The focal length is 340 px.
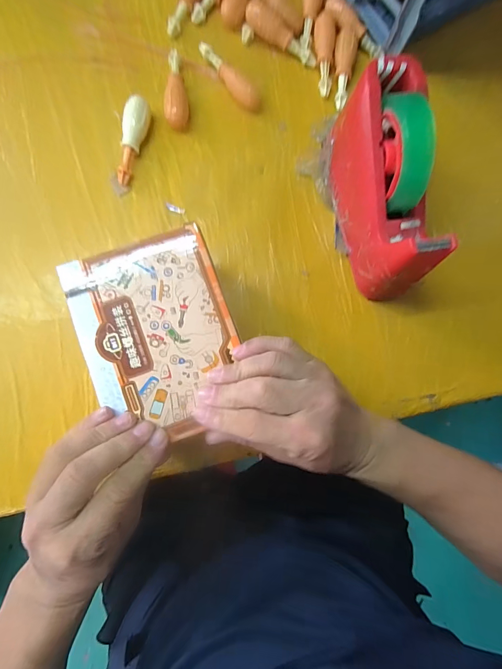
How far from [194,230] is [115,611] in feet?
1.53

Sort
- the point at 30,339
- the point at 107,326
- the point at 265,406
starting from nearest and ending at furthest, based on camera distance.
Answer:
the point at 265,406 < the point at 107,326 < the point at 30,339

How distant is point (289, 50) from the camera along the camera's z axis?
405 millimetres

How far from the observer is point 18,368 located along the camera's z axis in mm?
343

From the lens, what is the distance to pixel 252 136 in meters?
0.40

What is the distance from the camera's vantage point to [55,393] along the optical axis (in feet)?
1.12

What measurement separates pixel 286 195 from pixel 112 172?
197 millimetres

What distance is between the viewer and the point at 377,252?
330 mm

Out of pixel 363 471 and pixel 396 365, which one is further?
pixel 396 365

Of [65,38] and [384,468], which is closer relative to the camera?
[384,468]

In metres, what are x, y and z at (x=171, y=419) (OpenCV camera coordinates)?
(-0.061, 0.065, 0.259)

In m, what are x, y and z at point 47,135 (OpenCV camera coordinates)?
(-0.227, -0.223, 0.378)

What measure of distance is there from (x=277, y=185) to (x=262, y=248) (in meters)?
0.08

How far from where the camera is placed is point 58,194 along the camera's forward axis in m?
0.37

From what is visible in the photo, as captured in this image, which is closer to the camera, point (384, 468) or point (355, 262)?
point (384, 468)

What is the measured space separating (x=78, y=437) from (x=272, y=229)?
28.6cm

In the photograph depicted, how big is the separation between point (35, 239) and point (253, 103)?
288 millimetres

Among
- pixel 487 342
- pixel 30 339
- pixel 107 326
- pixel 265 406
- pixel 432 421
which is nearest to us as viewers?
pixel 265 406

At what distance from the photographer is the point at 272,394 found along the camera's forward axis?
0.23 m

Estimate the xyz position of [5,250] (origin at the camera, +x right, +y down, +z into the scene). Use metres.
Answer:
(-0.263, -0.090, 0.363)

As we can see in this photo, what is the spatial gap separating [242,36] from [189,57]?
6.9cm

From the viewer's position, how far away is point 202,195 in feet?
1.26

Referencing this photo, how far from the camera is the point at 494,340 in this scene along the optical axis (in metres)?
0.39
